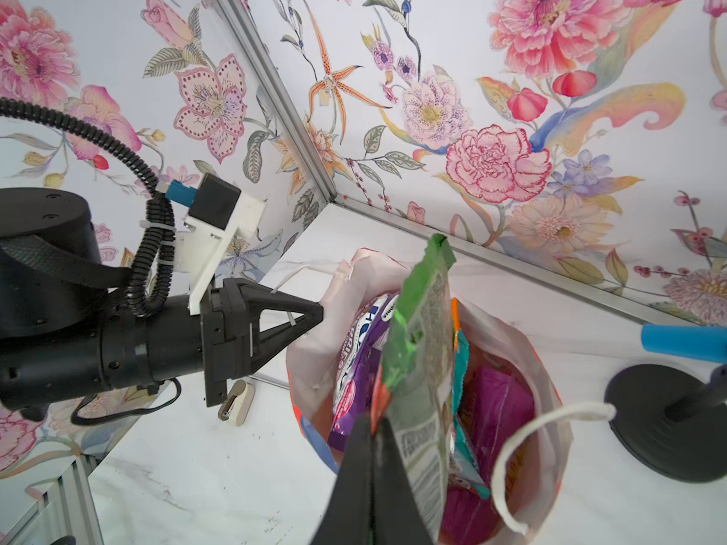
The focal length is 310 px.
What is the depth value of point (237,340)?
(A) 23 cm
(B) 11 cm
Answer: A
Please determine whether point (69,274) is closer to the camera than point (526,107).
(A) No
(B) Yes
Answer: B
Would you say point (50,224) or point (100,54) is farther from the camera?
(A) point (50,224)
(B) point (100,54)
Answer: B
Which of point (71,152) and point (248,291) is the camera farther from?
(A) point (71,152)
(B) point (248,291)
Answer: A
